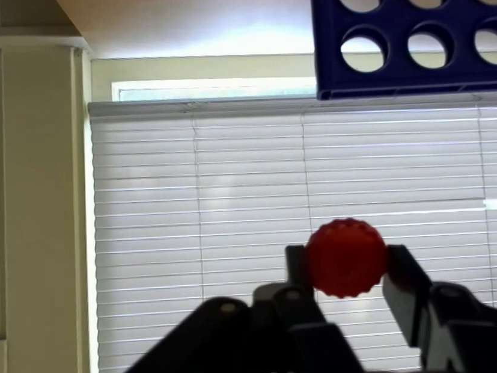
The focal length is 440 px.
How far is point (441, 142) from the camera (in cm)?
81.5
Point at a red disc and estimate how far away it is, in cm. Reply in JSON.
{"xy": [345, 247], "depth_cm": 15.9}
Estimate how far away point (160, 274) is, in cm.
75.2
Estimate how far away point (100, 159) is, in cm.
75.8
